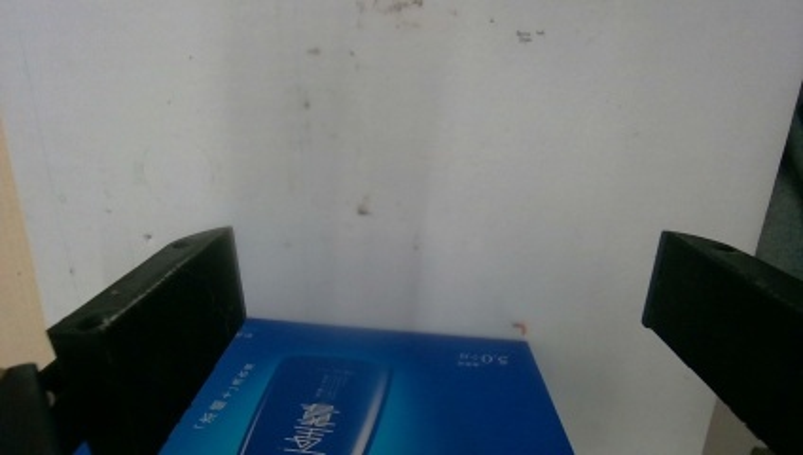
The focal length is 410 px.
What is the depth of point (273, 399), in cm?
21.1
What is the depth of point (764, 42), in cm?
23.4
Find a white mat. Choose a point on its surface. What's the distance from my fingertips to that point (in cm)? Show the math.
Where the fingertips would meet: pixel (436, 255), depth ≈ 11.4 cm
White mat: pixel (427, 143), depth ≈ 26.0 cm
Forward = object depth − fingertip depth = 26.0 − 11.4 = 14.6 cm
Right of the fingertips ≈ 0.6 cm
Down from the fingertips ≈ -6.1 cm
Straight-line distance = √(forward² + right² + down²) = √(14.6² + 0.6² + (-6.1)²) = 15.8 cm
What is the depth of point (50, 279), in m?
0.302
